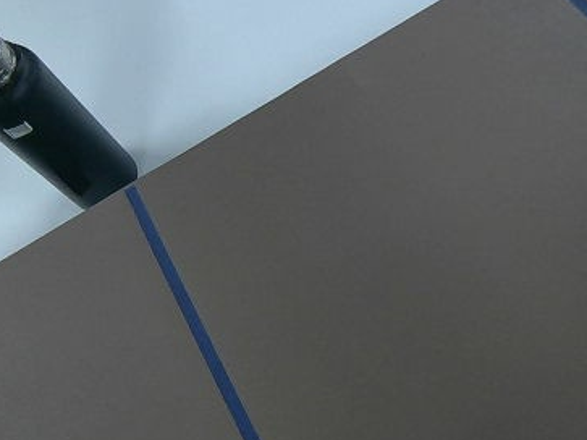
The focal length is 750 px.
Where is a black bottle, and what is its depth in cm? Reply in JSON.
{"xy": [4, 84], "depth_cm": 58.0}
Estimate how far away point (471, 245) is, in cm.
56.0
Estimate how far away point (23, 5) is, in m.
0.888
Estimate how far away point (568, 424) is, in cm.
49.8
